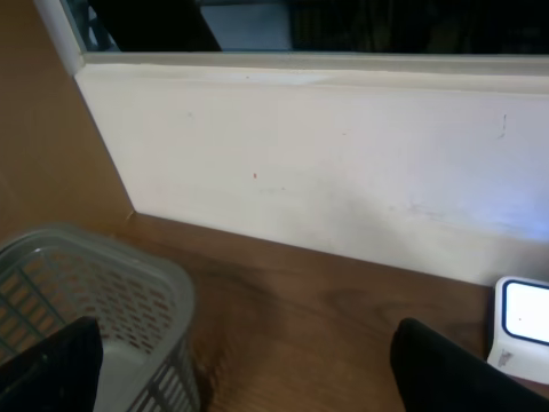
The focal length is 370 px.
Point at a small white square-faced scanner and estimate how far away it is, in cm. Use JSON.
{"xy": [530, 355], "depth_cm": 49.5}
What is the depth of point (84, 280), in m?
0.53
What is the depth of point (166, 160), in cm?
76.5
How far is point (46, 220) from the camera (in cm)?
71.1
